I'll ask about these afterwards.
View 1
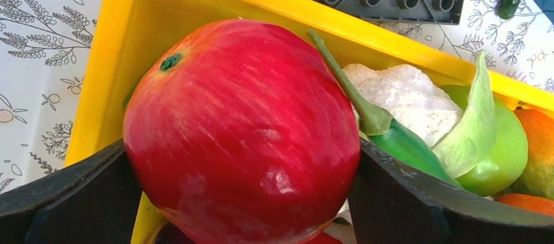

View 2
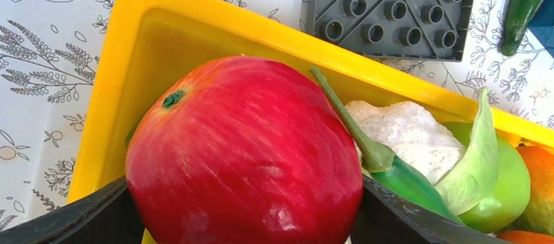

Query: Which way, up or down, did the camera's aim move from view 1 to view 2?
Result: Up.
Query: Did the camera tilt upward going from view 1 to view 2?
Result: Yes.
